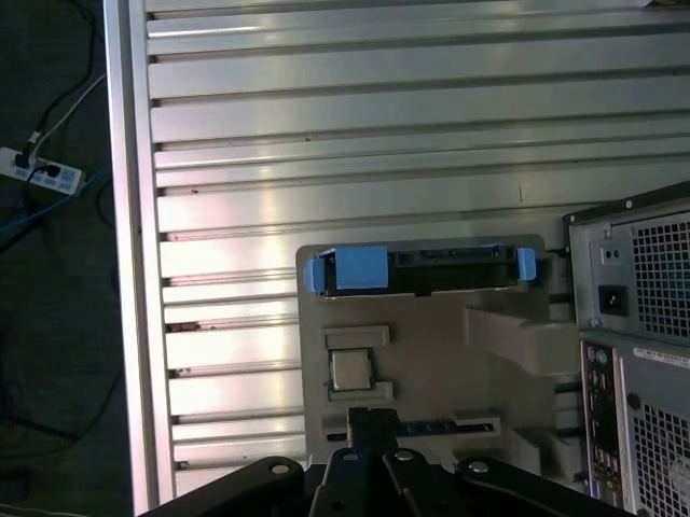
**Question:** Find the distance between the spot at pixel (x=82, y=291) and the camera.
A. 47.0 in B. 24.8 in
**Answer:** A. 47.0 in

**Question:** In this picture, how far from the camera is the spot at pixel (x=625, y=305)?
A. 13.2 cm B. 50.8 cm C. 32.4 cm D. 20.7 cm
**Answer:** C. 32.4 cm

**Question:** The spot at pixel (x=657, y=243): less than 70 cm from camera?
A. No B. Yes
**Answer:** B. Yes

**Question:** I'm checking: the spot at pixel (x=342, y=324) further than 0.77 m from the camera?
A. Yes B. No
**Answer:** B. No

